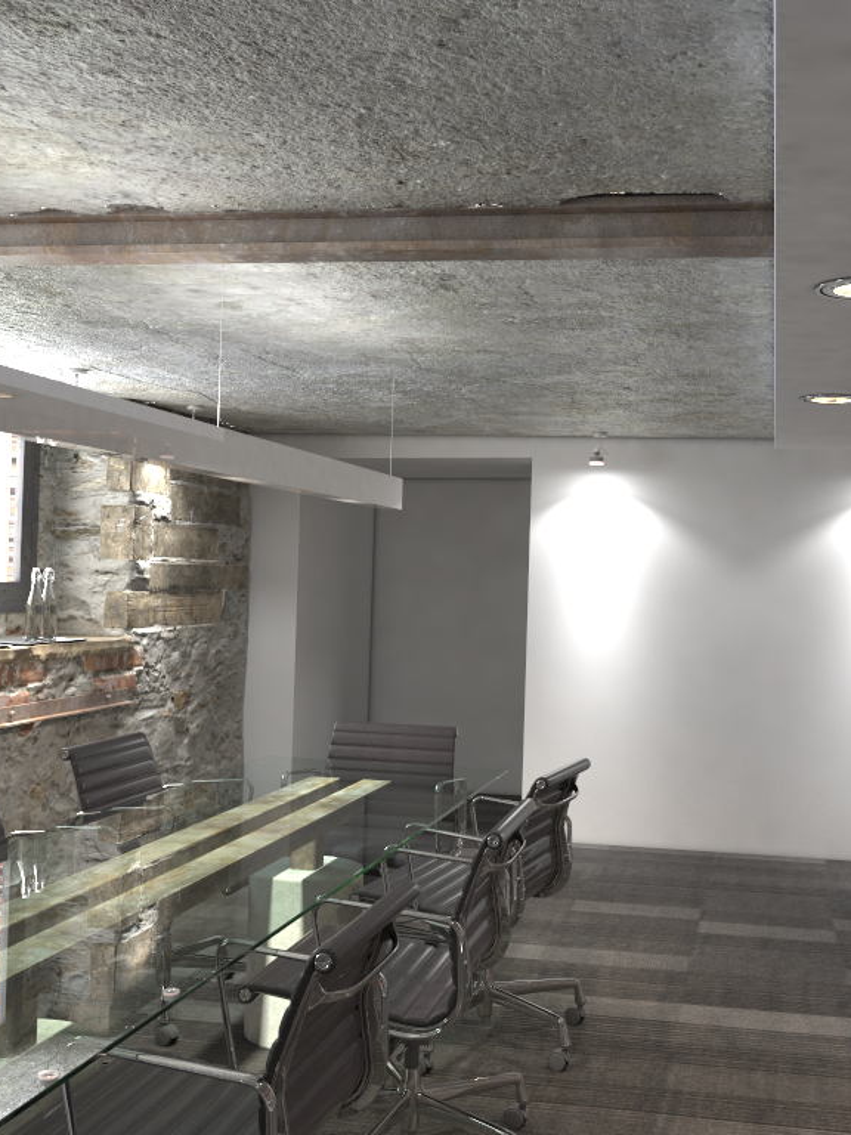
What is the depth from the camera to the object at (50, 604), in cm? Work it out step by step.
Edge pixels: (50, 567), (49, 640)
Real size across the line of sight ≈ 30.0 cm
Size in pixels = √((50 − 49)² + (640 − 567)²) = 73 px
Focal length ≈ 1310 px
Distance from the camera = focal length × real size / size in pixels = 1310 × 30.0 / 73 = 538.4 cm
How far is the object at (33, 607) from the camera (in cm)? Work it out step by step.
Edge pixels: (37, 566), (33, 639)
Real size across the line of sight ≈ 29.2 cm
Size in pixels = √((37 − 33)² + (639 − 566)²) = 73 px
Distance from the camera = focal length × real size / size in pixels = 1310 × 29.2 / 73 = 524.0 cm
